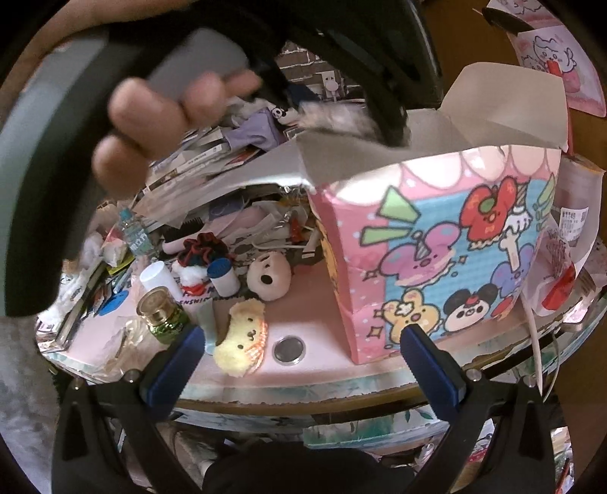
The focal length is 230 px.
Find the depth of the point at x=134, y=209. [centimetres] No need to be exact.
43 centimetres
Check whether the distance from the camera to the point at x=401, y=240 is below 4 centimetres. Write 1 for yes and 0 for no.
0
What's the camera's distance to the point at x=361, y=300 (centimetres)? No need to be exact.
11 centimetres
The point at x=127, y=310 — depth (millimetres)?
276 millimetres
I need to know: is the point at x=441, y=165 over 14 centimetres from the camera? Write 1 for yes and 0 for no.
0
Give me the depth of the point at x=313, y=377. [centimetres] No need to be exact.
16 centimetres
